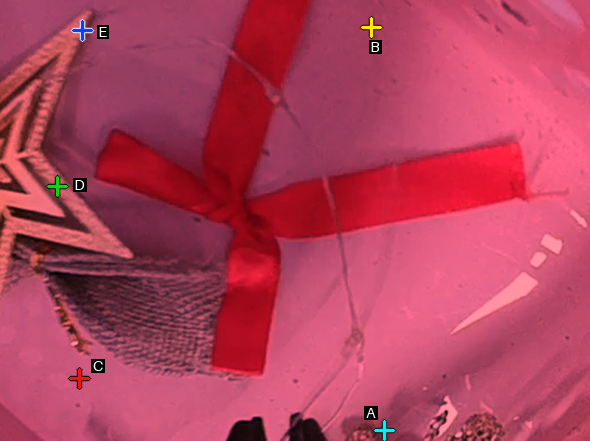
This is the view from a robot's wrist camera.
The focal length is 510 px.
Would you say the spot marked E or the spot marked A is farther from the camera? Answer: spot marked A
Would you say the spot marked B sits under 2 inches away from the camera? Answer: No
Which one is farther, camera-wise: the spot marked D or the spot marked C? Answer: spot marked C
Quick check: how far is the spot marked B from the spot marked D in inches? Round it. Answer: 3
